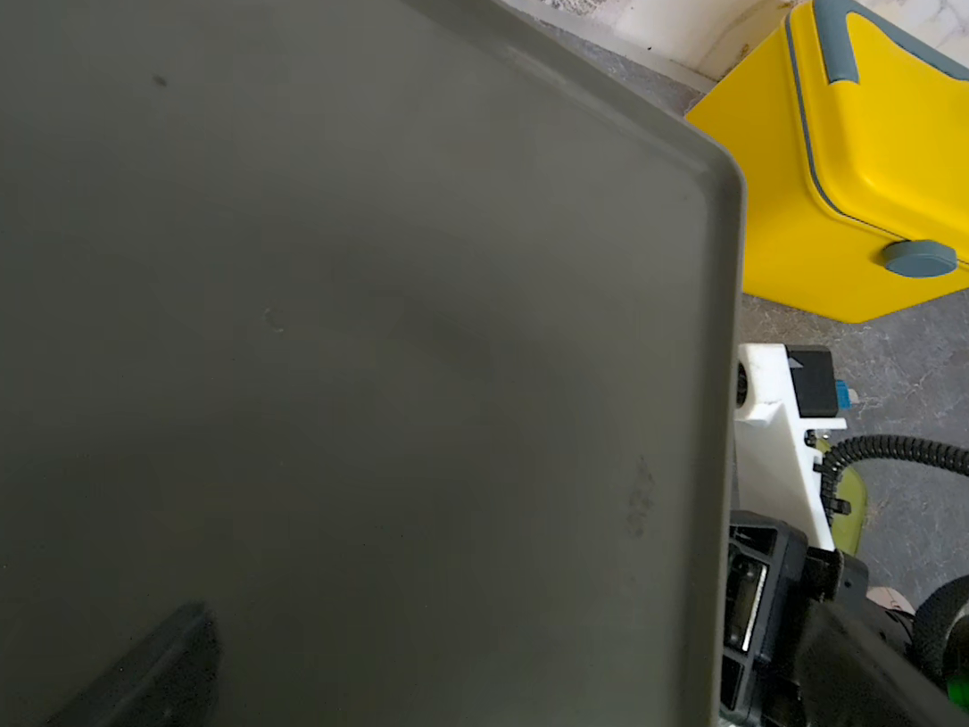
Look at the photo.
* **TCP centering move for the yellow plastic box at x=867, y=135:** 222 mm right, 6 mm up
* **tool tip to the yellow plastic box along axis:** 304 mm
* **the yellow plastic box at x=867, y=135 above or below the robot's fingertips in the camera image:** above
